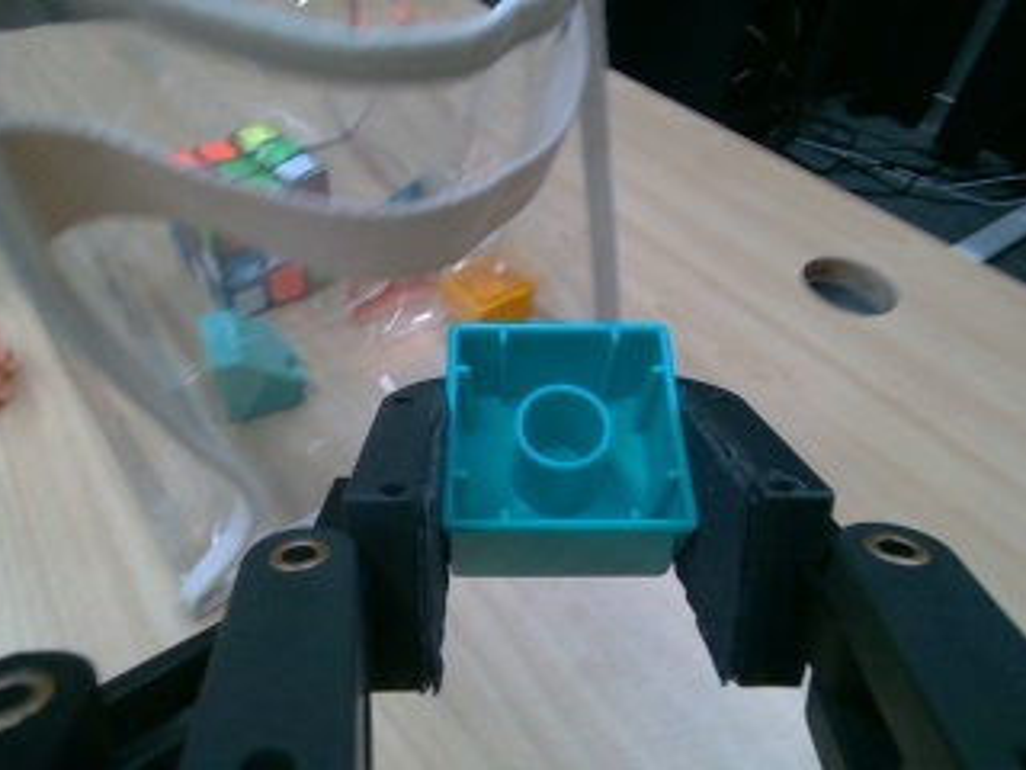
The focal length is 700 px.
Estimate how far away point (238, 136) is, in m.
0.318
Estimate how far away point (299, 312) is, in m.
0.325
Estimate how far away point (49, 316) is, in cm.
13.2
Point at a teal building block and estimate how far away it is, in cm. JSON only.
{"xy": [258, 373], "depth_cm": 26.8}
